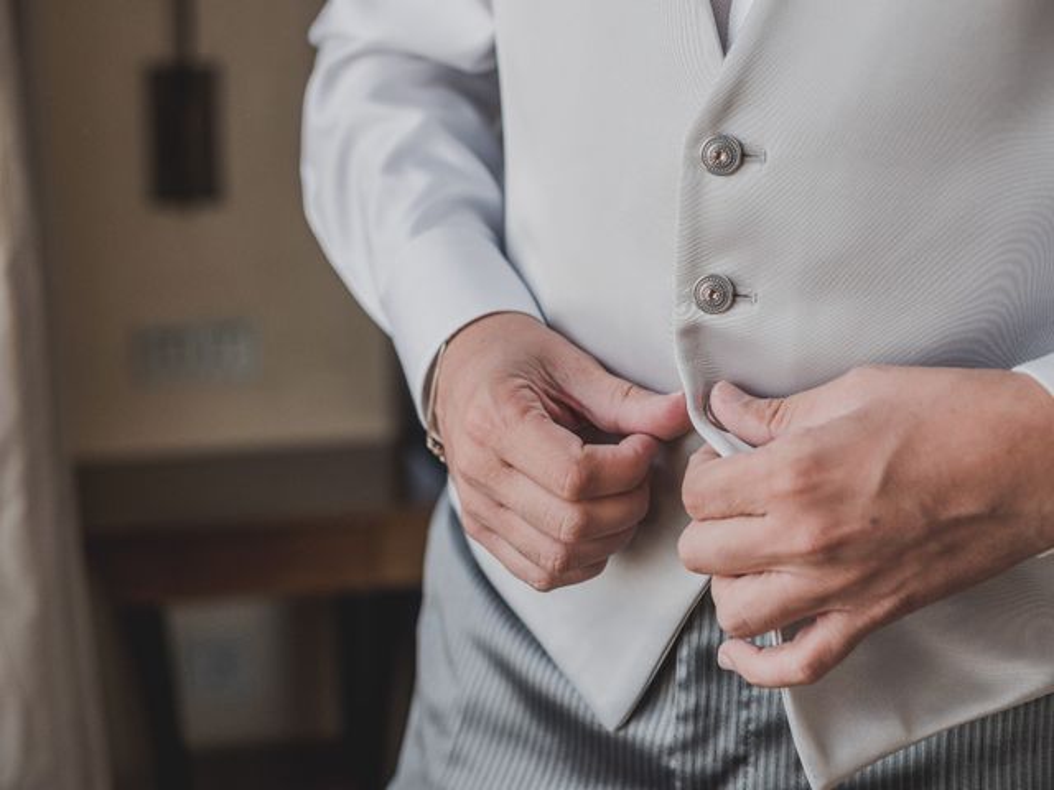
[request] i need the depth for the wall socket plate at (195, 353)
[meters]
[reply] Around 3.00 meters.
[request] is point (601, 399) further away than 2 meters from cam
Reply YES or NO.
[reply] NO.
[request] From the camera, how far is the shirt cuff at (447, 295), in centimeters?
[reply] Around 133 centimeters.
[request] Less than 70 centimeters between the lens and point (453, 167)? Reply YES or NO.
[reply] NO.
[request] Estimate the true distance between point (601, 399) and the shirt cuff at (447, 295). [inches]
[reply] Around 6 inches.
